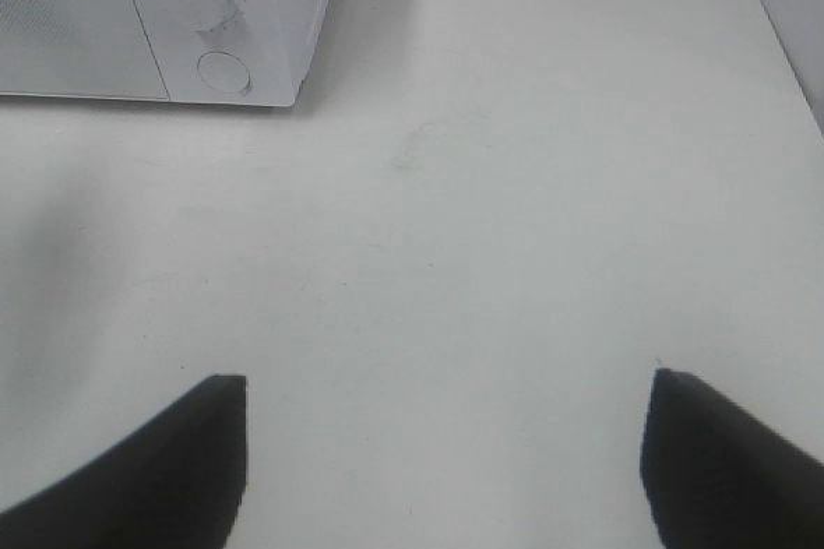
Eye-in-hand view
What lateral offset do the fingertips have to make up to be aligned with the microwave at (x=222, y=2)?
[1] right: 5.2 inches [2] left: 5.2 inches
[2] left: 5.2 inches

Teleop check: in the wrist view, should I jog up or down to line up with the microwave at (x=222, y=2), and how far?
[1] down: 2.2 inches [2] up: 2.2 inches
[2] up: 2.2 inches

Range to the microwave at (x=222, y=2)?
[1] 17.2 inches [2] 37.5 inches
[1] 17.2 inches

